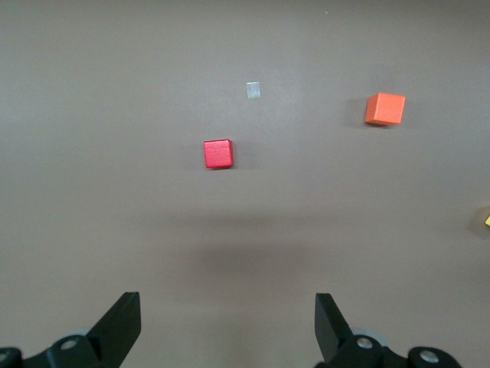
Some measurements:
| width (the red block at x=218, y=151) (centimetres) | 5.0 |
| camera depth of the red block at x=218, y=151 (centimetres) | 54.0 |
